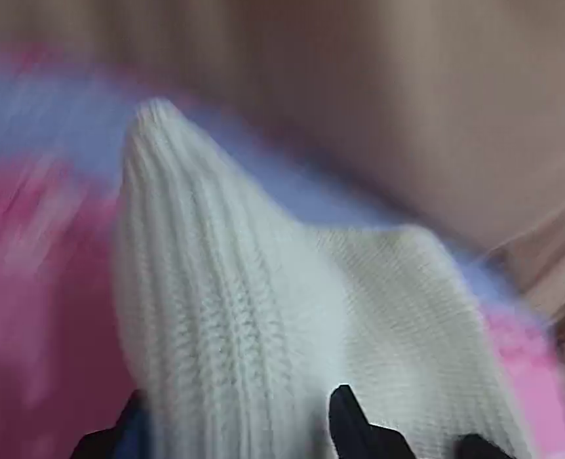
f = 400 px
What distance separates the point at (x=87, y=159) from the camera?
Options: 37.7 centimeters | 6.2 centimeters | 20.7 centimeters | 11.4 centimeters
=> 37.7 centimeters
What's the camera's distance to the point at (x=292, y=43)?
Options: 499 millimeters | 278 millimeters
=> 499 millimeters
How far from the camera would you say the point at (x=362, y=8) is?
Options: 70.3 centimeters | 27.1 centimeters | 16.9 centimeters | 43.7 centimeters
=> 43.7 centimeters
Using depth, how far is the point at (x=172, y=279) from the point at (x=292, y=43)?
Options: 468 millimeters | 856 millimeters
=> 468 millimeters
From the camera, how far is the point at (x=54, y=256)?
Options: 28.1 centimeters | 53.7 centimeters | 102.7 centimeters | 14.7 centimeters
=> 28.1 centimeters
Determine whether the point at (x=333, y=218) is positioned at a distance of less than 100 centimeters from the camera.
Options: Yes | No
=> Yes
